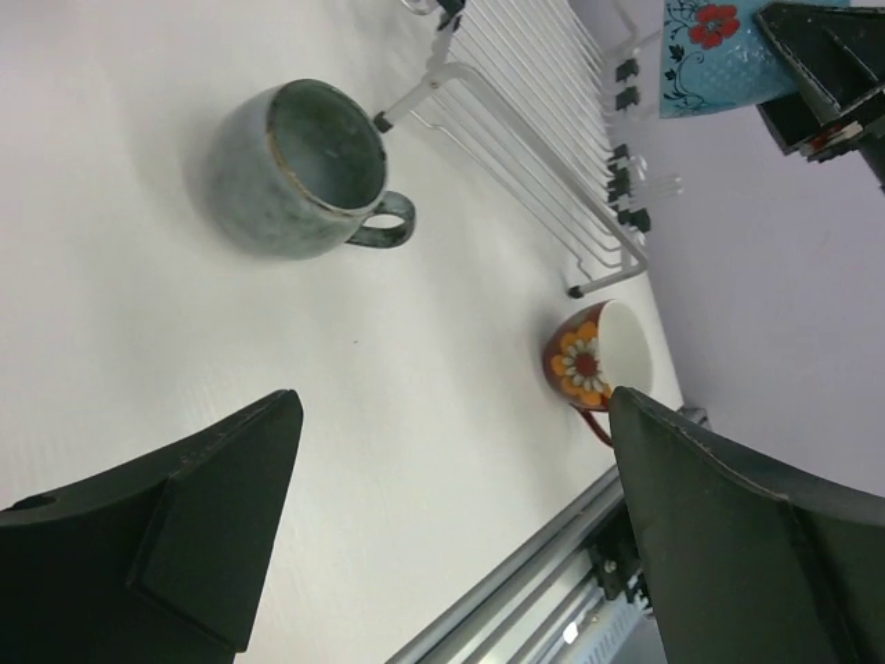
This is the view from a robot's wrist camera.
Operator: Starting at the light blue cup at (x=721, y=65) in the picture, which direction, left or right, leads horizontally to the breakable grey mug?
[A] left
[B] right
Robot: A
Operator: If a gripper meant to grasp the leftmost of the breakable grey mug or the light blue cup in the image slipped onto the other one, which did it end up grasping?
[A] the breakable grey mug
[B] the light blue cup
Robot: B
